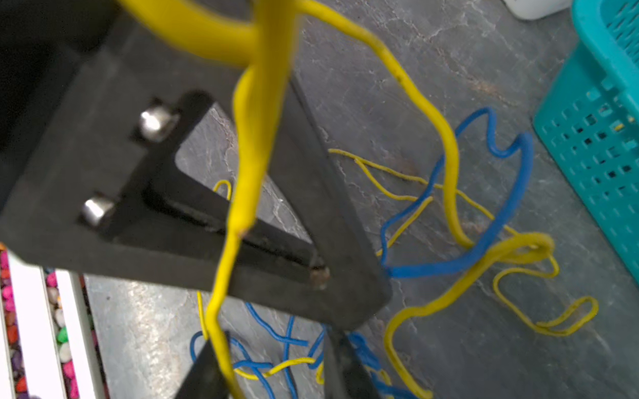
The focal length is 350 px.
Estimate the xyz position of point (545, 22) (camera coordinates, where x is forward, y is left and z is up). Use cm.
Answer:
(32.2, -20.0, 15.1)

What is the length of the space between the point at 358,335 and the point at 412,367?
37 mm

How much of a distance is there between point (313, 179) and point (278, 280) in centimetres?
2.5

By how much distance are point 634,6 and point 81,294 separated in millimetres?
398

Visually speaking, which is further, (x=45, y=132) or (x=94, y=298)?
(x=94, y=298)

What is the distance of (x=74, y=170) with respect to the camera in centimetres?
5.7

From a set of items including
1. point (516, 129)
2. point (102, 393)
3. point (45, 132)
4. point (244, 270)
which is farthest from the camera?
point (516, 129)

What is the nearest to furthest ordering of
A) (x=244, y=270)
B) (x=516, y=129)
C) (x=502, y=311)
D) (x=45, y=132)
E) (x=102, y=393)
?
(x=45, y=132) < (x=244, y=270) < (x=102, y=393) < (x=502, y=311) < (x=516, y=129)

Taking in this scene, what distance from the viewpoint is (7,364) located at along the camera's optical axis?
217 mm

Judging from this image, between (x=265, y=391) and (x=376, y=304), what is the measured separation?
177 millimetres

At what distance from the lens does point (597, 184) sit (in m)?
0.252

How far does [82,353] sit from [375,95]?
0.276m

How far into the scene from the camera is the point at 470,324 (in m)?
0.253

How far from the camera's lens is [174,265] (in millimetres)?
74

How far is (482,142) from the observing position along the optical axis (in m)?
0.287

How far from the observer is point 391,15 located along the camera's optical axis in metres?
0.310

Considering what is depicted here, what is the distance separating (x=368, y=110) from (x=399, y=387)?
0.597 feet

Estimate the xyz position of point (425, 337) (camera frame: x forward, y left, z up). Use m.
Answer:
(0.248, -0.066, -0.081)

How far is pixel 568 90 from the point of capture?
0.770 ft

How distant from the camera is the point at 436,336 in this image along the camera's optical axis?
249 millimetres

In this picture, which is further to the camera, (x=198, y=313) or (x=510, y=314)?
(x=510, y=314)

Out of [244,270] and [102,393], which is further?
[102,393]

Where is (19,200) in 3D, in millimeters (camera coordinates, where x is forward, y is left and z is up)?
(59, 57, 0)
